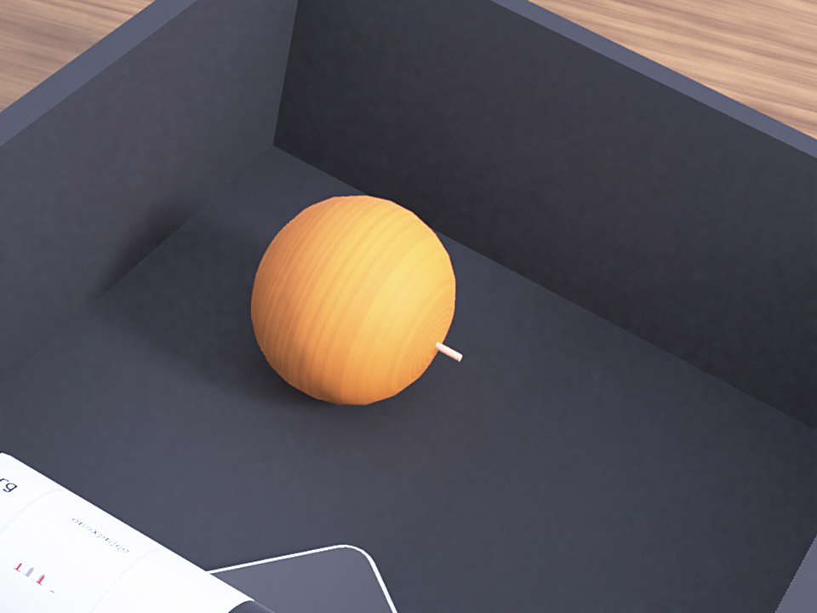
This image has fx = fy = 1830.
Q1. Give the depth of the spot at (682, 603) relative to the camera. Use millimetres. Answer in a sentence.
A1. I'd estimate 654 millimeters.

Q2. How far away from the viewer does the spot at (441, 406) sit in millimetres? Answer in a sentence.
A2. It's about 701 millimeters away.

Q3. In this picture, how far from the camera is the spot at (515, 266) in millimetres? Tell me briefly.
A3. Around 763 millimeters.

